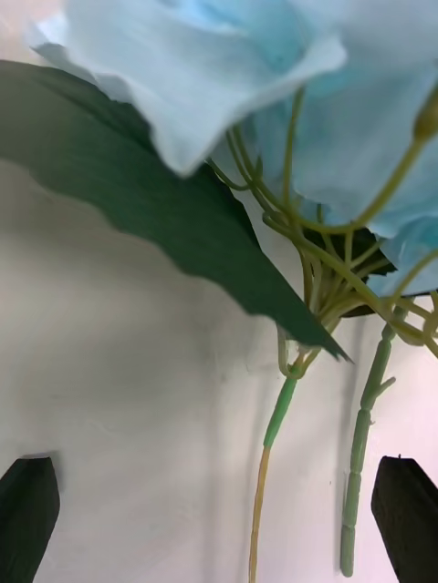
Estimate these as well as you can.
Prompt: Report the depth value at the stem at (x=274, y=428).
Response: 14.4 centimetres

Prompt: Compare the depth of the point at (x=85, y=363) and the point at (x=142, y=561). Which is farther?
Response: The point at (x=142, y=561)

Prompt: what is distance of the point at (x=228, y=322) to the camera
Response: 12.4 centimetres

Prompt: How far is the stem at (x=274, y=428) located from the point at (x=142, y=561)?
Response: 6.6 centimetres

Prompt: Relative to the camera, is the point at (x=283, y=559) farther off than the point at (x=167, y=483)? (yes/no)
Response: Yes

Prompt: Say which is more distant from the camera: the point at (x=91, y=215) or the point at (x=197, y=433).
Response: The point at (x=197, y=433)

